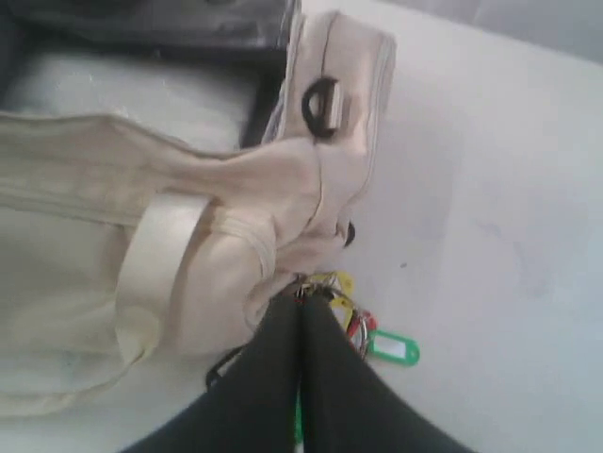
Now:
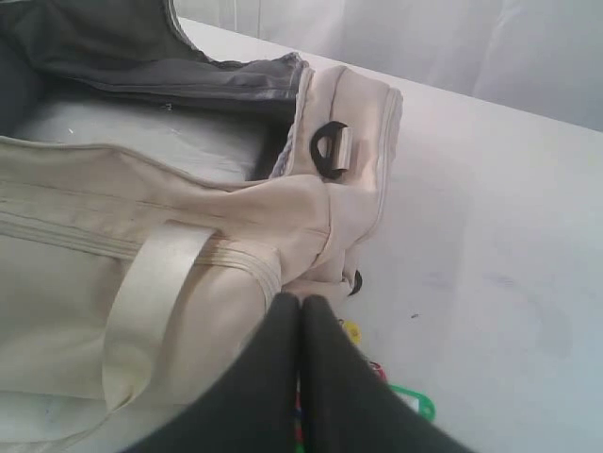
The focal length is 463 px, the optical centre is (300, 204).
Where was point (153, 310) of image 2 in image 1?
[157, 280]
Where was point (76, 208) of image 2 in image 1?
[76, 180]
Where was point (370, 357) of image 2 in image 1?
[361, 303]
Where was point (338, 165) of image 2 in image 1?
[330, 124]
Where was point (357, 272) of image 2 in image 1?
[350, 224]
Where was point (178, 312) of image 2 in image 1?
[181, 277]
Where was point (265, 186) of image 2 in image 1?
[257, 154]
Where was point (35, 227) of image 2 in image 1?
[39, 201]
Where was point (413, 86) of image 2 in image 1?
[410, 17]
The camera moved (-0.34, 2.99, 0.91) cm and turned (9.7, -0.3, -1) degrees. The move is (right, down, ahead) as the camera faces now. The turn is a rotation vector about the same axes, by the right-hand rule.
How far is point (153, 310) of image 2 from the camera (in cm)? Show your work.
Same point in image 1: (157, 280)
Lens distortion: small
Corrected for the turn = (157, 280) rotated by (-9.7, 0.3, 1) degrees = (151, 361)
Shift in y = 361 − 310 = 51 px
Pixels from centre = 361 − 204 = 157 px
Depth = (focal length × move down − pixels from centre × move ahead) / shift = (463 × 2.99 − 157 × 0.91) / 51 = (1384.37 − 142.87) / 51 = 1241.5 / 51 = 24.3 cm
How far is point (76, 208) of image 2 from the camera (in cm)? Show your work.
Same point in image 1: (76, 180)
Lens distortion: small
Corrected for the turn = (76, 180) rotated by (-9.7, 0.3, 1) degrees = (78, 255)
Shift in y = 255 − 208 = 47 px
Pixels from centre = 255 − 204 = 51 px
Depth = (focal length × move down − pixels from centre × move ahead) / shift = (463 × 2.99 − 51 × 0.91) / 47 = (1384.37 − 46.41) / 47 = 1337.96 / 47 = 28.5 cm
